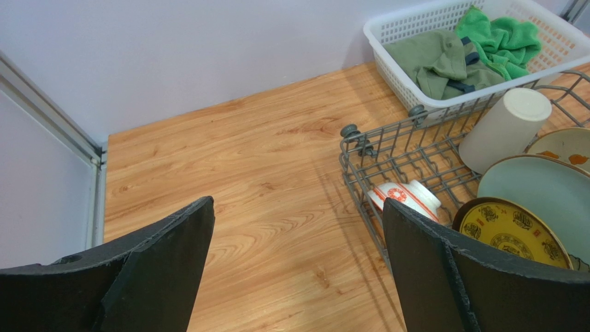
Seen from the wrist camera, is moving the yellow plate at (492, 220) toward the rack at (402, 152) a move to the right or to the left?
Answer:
Left.
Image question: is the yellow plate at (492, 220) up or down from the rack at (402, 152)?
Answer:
Down.
